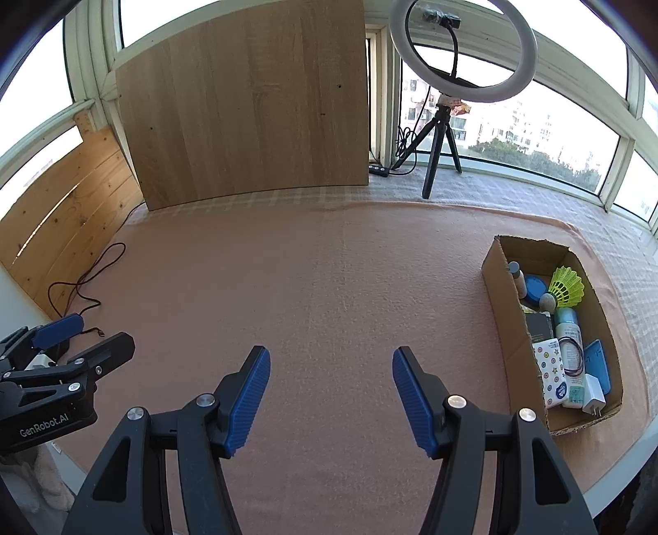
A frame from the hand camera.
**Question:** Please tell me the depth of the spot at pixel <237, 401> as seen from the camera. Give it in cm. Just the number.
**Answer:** 7.5

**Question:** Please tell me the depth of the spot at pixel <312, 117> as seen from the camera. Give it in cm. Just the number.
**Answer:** 39.3

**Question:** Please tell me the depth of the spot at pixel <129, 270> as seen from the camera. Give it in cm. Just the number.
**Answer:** 38.2

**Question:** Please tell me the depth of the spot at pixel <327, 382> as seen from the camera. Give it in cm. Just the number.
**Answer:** 24.8

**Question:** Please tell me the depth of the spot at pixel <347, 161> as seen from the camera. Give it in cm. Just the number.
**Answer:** 45.3

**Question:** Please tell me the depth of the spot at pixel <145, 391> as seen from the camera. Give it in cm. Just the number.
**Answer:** 23.9

